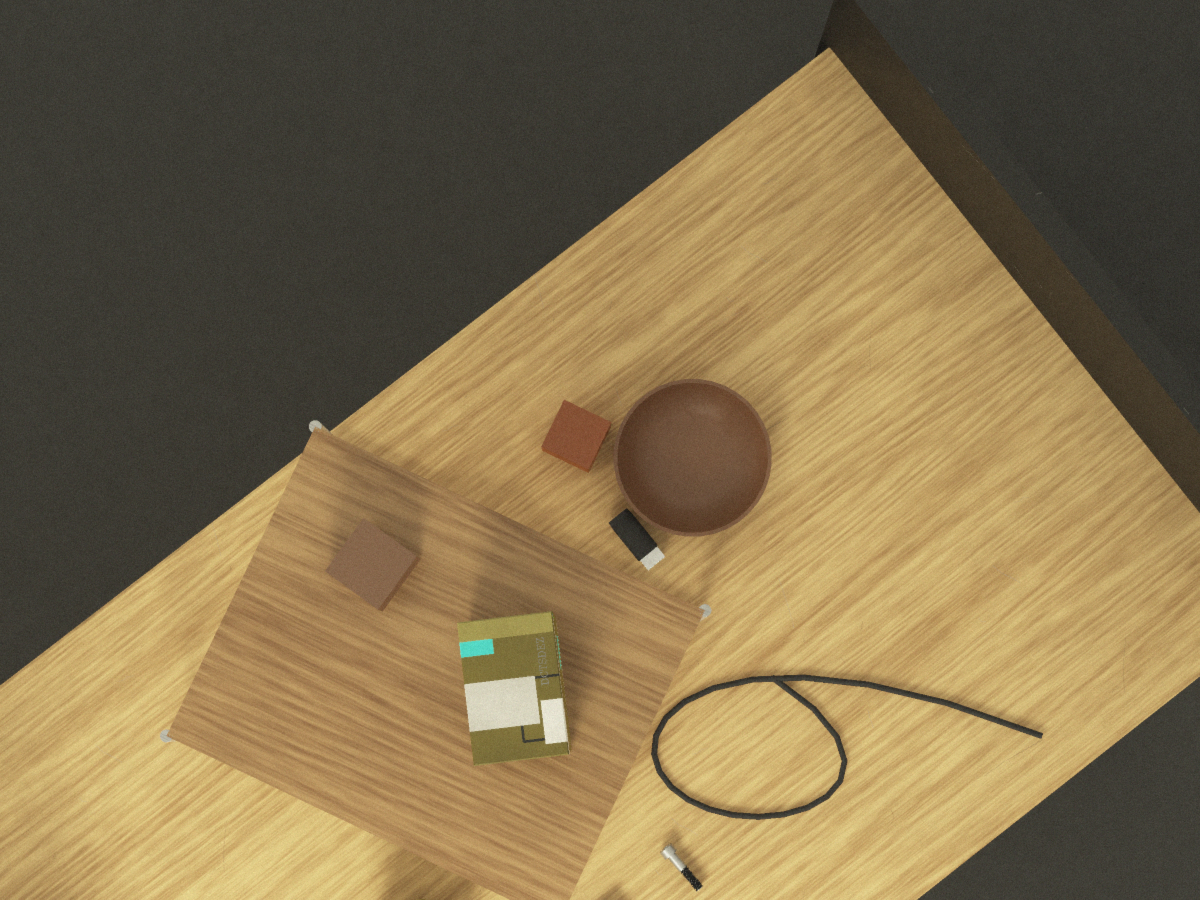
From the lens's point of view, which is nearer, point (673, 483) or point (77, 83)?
point (673, 483)

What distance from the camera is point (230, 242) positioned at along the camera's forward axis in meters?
3.010

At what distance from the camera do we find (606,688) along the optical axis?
6.966 ft

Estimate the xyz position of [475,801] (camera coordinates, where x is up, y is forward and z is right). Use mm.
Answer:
(-250, 2117, -88)

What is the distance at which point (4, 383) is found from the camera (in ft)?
9.837

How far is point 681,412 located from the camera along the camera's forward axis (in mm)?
2327

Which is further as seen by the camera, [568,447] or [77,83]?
[77,83]

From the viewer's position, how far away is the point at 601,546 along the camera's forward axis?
7.631 ft

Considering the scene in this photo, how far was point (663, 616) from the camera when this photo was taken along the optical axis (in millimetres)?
2127

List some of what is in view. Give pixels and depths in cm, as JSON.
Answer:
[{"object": "bowl", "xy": [692, 457], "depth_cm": 232.7}]

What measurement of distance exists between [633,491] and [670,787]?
0.231 meters

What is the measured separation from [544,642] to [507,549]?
0.181 meters

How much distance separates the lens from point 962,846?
7.569ft

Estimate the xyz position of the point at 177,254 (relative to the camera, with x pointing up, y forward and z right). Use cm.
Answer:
(19.7, 300.9, -42.6)

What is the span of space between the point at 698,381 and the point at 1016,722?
36.2cm

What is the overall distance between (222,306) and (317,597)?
92.8 cm

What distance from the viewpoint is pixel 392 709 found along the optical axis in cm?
212.2

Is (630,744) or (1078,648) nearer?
(630,744)
